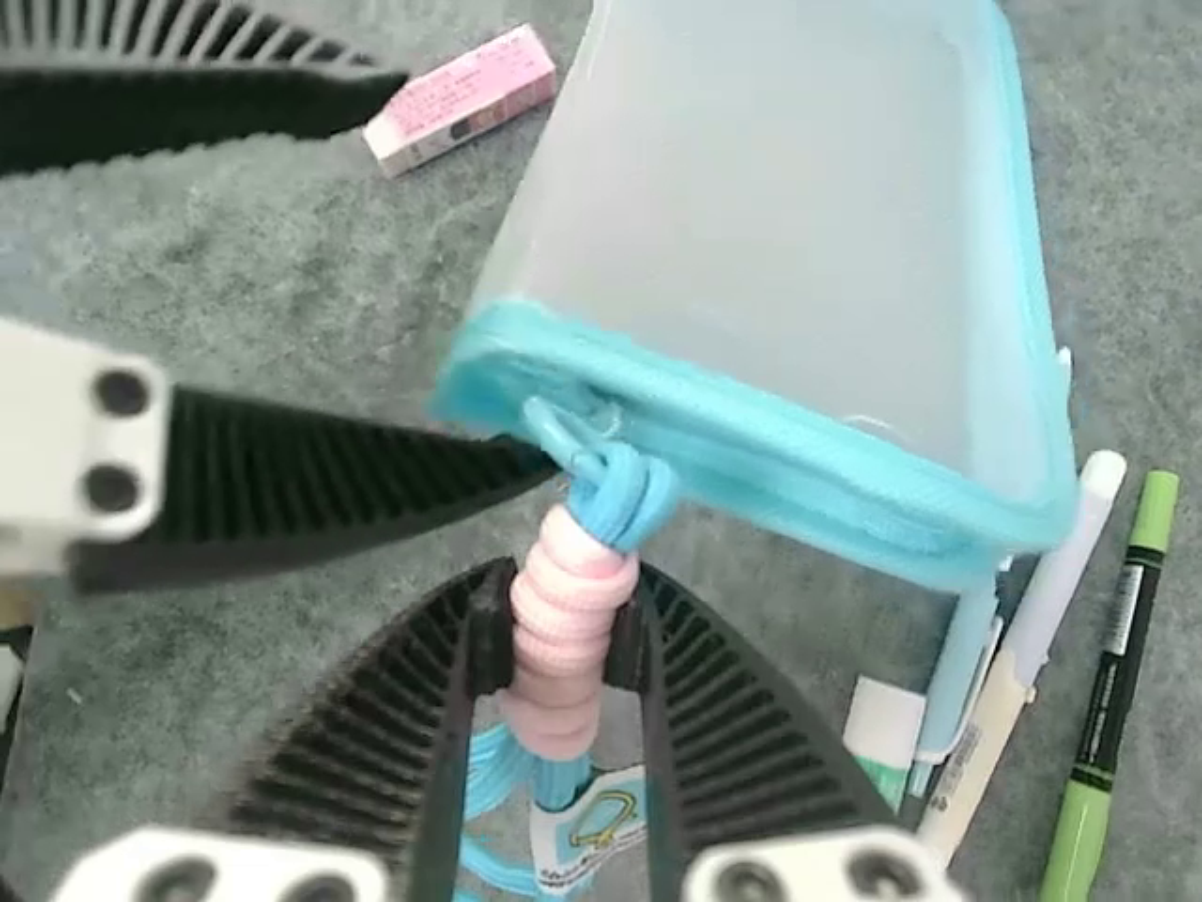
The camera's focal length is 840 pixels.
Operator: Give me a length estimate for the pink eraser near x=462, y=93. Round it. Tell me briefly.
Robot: Probably 6 cm.
